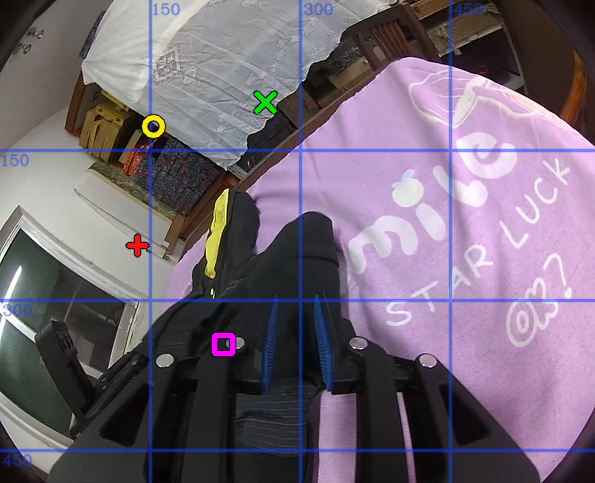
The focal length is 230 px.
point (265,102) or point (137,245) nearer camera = point (265,102)
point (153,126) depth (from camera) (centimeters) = 131
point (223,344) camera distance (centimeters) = 8
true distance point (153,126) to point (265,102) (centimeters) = 107
